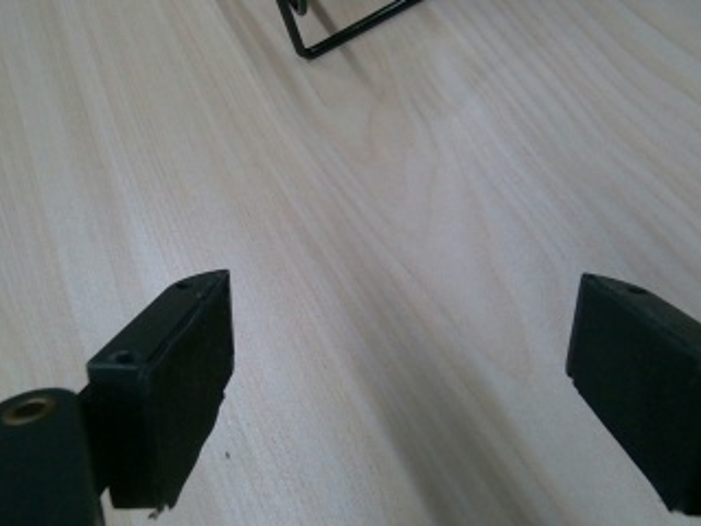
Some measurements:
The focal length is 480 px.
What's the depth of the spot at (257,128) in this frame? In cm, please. 19.5
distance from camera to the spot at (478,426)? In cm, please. 14.3
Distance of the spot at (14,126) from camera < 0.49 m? yes
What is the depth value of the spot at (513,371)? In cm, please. 14.6
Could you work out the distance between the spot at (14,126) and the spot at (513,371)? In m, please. 0.239
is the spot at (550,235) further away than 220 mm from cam no
